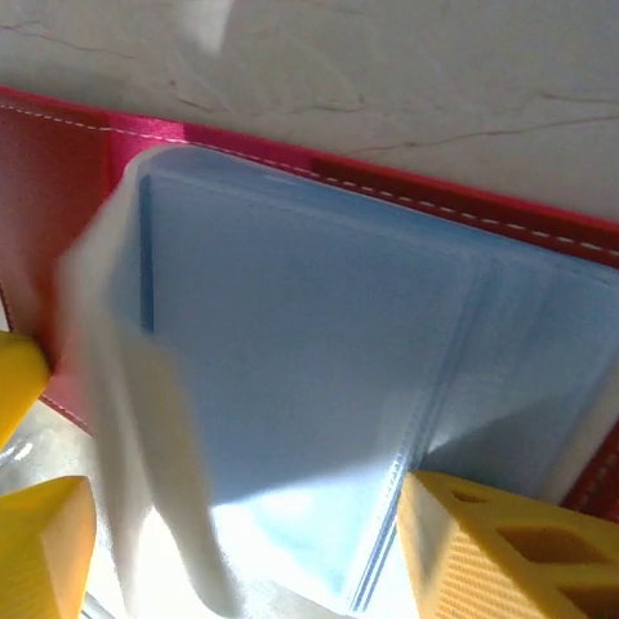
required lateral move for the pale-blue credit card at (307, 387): right
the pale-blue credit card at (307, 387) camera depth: 10 cm
